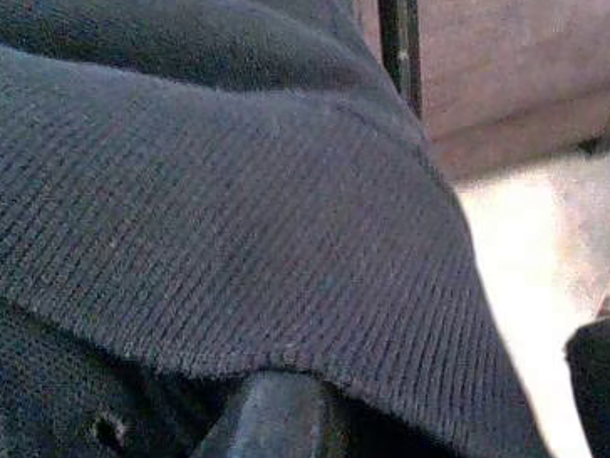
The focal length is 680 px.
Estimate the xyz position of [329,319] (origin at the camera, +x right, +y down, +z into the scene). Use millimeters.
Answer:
(3, 12, 89)

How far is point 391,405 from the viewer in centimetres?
8.4

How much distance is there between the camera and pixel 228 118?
10.4 cm

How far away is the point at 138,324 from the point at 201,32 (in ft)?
0.207

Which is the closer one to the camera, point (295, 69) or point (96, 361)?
point (96, 361)

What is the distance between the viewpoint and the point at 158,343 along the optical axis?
84 millimetres

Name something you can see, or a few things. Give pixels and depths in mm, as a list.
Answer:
- knit hem (211, 203): 95 mm

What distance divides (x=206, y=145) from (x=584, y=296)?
85.5cm

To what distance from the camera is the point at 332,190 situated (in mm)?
103

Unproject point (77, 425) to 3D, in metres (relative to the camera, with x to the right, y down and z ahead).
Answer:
(-0.029, 0.026, 0.090)

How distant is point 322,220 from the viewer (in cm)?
9.9

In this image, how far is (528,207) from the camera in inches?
36.22

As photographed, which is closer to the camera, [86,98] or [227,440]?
[227,440]

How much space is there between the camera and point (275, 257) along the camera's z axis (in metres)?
0.093

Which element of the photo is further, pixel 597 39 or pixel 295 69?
pixel 597 39

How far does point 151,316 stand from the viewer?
8.6 centimetres

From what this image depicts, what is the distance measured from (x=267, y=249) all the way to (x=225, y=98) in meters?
0.027

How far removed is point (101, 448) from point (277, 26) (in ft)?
0.268
